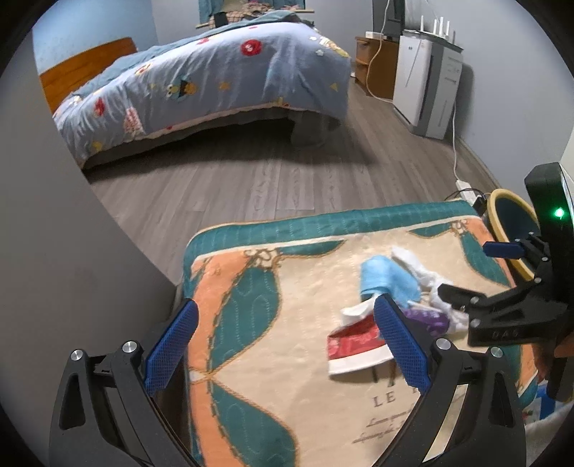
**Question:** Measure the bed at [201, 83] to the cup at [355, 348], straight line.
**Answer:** roughly 92.8 centimeters

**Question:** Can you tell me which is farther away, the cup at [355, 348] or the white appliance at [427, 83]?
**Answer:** It's the white appliance.

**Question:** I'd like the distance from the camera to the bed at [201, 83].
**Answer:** 65.0 centimeters from the camera.

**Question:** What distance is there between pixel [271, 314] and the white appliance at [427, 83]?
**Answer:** I get 121.5 centimeters.

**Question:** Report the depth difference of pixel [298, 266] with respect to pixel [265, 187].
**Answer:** Looks like -45.7 centimeters.

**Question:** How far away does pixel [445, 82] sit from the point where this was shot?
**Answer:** Looks like 69.3 centimeters.

